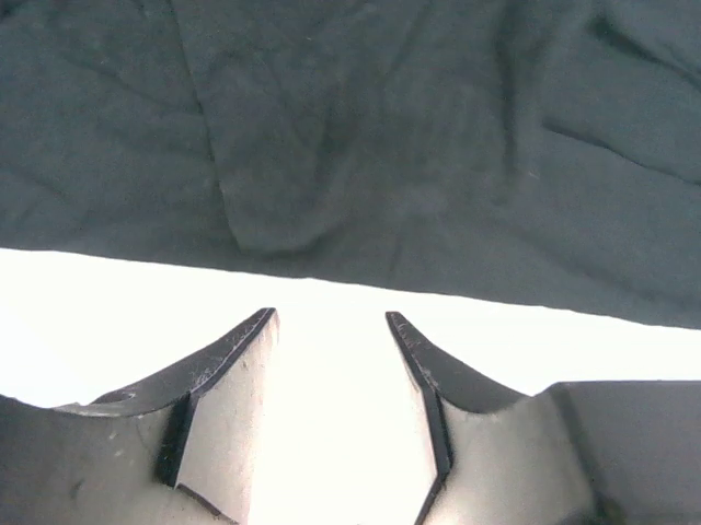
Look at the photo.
Question: Work out how far the spot at x=597, y=236 is from the camera's viewpoint. Use mm. Leave out the unit.
Answer: 298

Question: How far do you reckon the spot at x=98, y=376 is from the spot at x=459, y=185 in mm? Leave out the unit.
Answer: 236

Question: Please estimate how far the spot at x=551, y=211 lies from the spot at x=609, y=76. Use mm. Leave out the unit.
Answer: 83

Question: Checking: how far is the spot at x=393, y=186 from the spot at x=334, y=90 in mm? Leave out the unit.
Answer: 61

